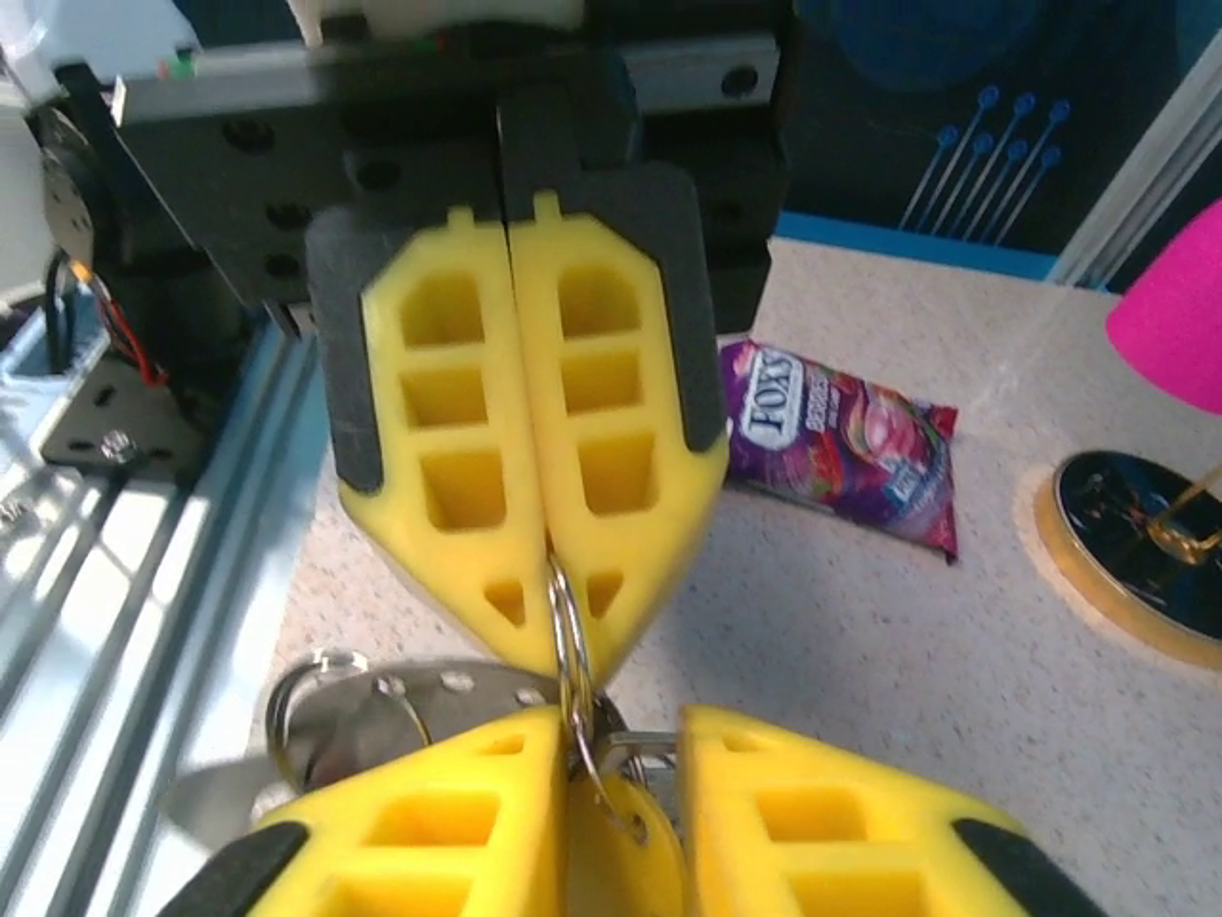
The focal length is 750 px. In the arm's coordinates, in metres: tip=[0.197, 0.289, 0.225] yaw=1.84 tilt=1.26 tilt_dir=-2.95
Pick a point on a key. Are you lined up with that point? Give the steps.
Key: pixel (631, 851)
Where the gripper would land if lowered straight down: (619, 754)
Offset right in the picture: about 0.004 m
Offset up in the picture: about -0.008 m
Picture right, in the arm's axes = (cos(yaw), sin(yaw)) = (cos(1.84), sin(1.84)) = (-0.266, 0.964)
Picture up, in the arm's axes = (-sin(yaw), cos(yaw)) = (-0.964, -0.266)
Move = offset right * picture right + offset up * picture up = 0.004 * (-0.266, 0.964) + (-0.008) * (-0.964, -0.266) = (0.007, 0.006) m
New position = tip + move = (0.197, 0.289) + (0.007, 0.006) = (0.204, 0.295) m
Length of the move = sqrt(0.007^2 + 0.006^2) = 0.009 m
Lined up (within 0.02 m)? 0.009 < 0.02, so yes
